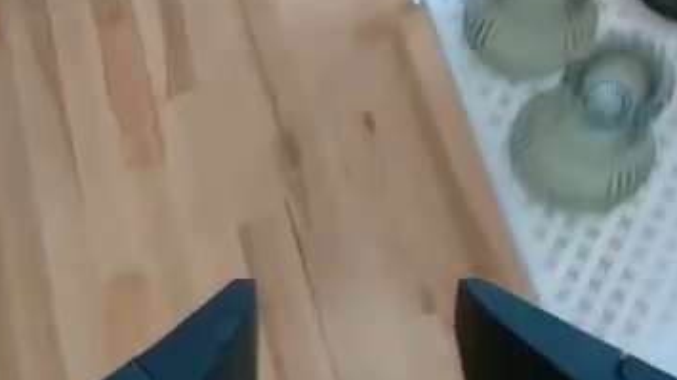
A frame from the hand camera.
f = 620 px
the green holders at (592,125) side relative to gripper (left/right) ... Right.
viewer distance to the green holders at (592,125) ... 29 cm.
